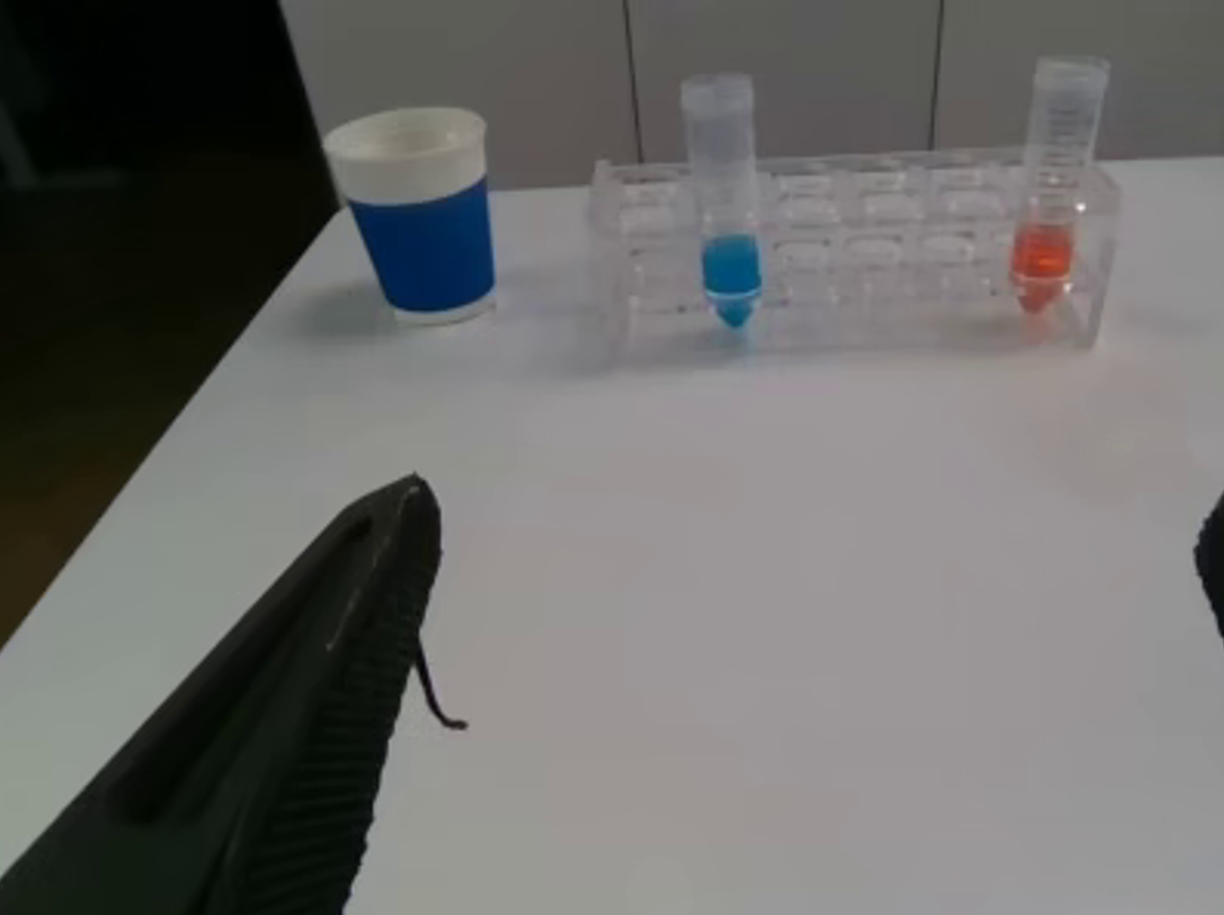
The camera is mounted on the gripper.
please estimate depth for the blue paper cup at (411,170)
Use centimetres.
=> About 46.5 centimeters.
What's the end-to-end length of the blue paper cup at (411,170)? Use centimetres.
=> About 10.8 centimeters.
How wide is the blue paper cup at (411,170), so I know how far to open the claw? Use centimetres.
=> About 6.2 centimeters.
